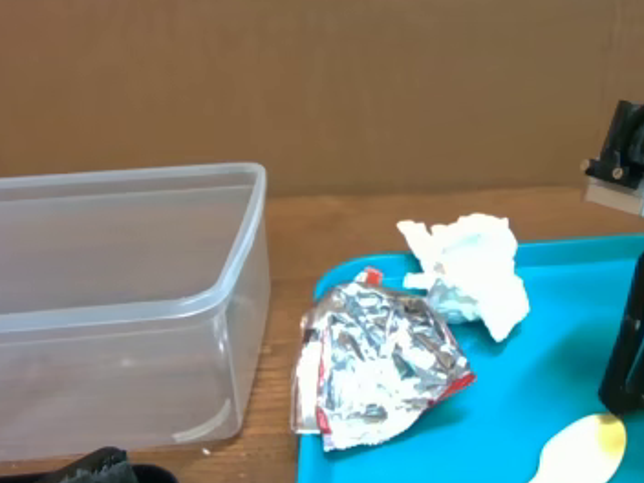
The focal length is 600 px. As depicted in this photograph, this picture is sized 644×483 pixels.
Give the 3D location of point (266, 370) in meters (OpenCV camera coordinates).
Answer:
(-0.034, 0.082, 0.386)

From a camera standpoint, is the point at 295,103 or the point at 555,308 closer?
the point at 555,308

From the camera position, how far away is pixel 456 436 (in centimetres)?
30.9

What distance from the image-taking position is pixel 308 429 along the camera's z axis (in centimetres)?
30.7

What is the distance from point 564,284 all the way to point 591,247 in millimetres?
47

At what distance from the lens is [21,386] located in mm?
308

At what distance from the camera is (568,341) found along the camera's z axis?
366mm

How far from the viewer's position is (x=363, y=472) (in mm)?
297

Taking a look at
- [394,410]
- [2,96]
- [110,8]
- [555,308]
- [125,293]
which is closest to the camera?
[394,410]

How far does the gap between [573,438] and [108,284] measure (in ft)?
1.151

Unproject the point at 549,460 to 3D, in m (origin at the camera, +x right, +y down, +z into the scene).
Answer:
(0.113, 0.109, 0.278)

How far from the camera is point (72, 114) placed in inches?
25.25

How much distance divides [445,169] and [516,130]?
0.081 meters

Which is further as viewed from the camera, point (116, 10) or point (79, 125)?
point (79, 125)

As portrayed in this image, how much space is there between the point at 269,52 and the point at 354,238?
0.195m

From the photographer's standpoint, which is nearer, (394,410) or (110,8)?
(394,410)

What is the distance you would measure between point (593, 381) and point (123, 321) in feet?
0.844

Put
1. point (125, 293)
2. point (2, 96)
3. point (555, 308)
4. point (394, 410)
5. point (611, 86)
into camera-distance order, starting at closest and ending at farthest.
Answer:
point (394, 410)
point (555, 308)
point (125, 293)
point (611, 86)
point (2, 96)

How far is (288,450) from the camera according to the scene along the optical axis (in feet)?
1.057

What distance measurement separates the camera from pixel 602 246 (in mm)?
444

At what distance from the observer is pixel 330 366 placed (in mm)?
325

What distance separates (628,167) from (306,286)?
26.5 cm

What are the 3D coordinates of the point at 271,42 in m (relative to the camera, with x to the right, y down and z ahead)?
(-0.044, -0.184, 0.576)
